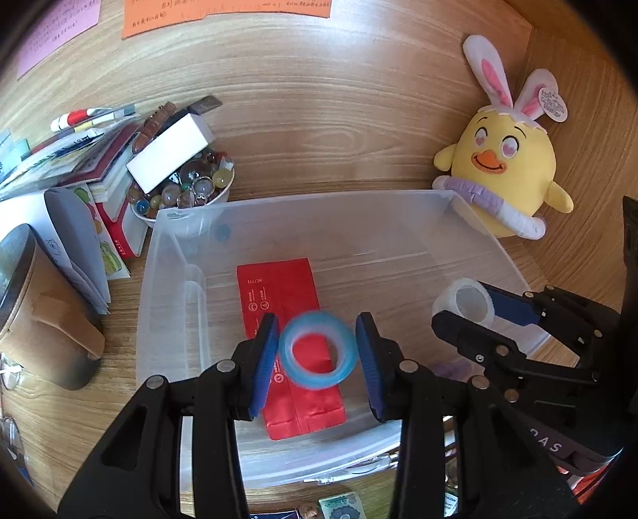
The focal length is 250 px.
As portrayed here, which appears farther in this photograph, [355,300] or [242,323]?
[355,300]

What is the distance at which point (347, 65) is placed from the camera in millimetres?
202

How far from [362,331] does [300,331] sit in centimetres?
3.0

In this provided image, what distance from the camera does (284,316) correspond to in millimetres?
164

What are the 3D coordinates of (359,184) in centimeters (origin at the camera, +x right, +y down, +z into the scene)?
(5.6, -10.2, 32.5)

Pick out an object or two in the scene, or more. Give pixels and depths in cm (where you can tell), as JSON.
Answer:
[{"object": "yellow chick plush", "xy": [506, 176], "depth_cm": 20.7}, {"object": "white roll", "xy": [448, 298], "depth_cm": 13.1}, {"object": "white box", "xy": [171, 152], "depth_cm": 16.1}, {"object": "clear plastic bin", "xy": [303, 198]}, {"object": "red packet", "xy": [279, 296], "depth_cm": 16.9}, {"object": "blue tape roll", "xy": [315, 383], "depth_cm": 10.9}]

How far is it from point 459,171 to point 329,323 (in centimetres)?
27.6

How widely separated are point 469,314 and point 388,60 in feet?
0.881

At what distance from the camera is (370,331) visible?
3.96 inches

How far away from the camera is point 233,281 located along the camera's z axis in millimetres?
200

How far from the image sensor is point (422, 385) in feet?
0.213

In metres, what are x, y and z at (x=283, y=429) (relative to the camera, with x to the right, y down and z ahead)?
(-0.023, 0.110, 0.128)

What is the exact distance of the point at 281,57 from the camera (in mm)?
181

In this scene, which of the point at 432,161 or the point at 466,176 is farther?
the point at 432,161

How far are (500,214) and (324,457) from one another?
0.268m

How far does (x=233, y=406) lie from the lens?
0.206 feet

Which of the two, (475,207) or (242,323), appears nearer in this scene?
(242,323)

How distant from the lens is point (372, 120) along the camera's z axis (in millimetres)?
263
